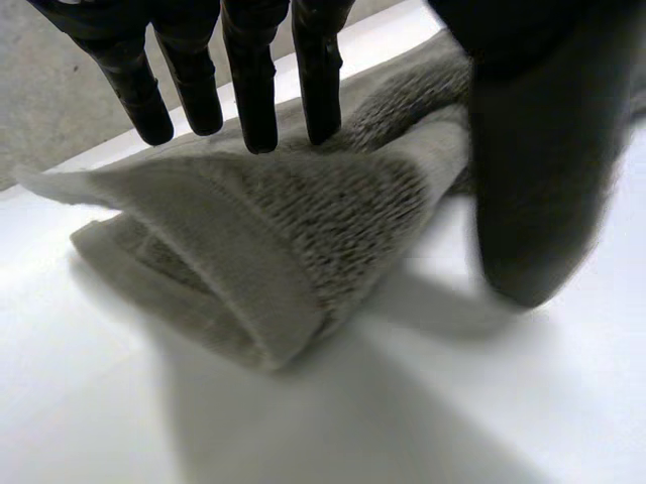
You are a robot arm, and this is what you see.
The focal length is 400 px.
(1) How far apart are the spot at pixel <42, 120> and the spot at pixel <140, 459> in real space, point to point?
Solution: Roughly 55.8cm in a straight line.
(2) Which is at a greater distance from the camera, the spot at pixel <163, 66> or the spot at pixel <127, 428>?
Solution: My answer is the spot at pixel <163, 66>.
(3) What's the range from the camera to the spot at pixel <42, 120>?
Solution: Approximately 54.2cm.
